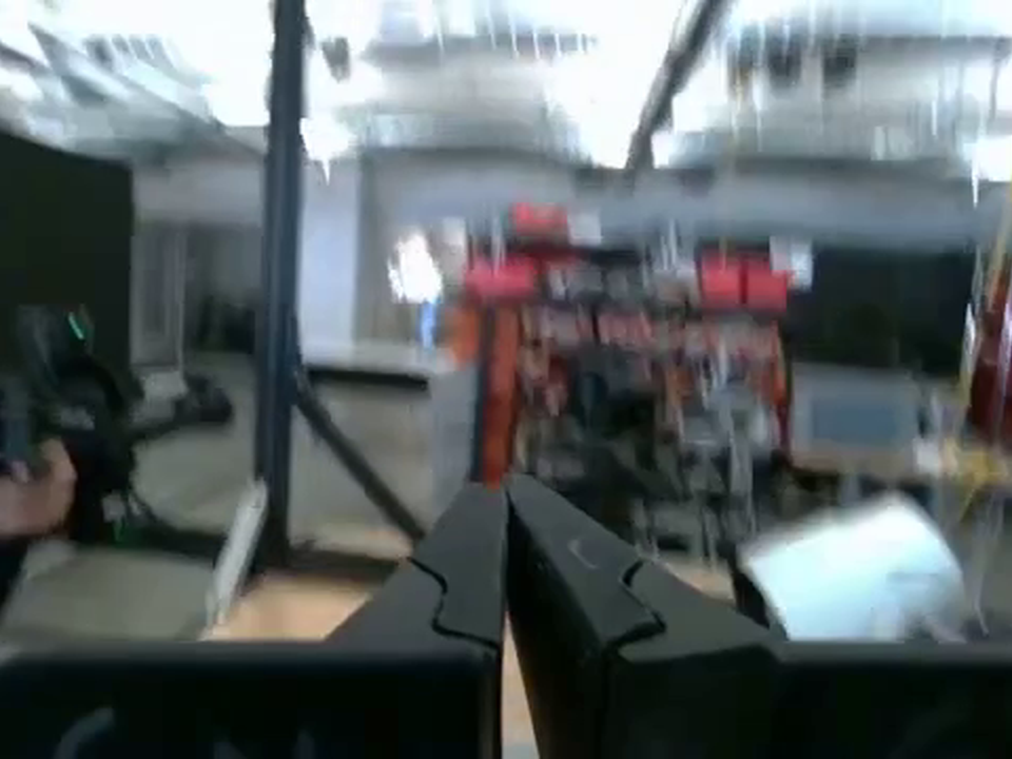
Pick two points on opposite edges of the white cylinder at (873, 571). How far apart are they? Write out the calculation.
Real size ≈ 15.3 cm
Endpoints: (767, 610), (947, 545)
Size in pixels = √((947 − 767)² + (610 − 545)²) = 191 px
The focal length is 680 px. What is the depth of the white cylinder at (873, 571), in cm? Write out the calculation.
Distance = focal length × real size / size in pixels = 680 × 15.3 / 191 = 54.5 cm
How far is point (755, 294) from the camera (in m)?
2.175
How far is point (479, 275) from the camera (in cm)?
247.0
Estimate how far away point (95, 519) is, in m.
0.839
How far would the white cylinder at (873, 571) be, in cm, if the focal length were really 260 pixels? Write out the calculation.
Distance = focal length × real size / size in pixels = 260 × 15.3 / 191 = 20.8 cm
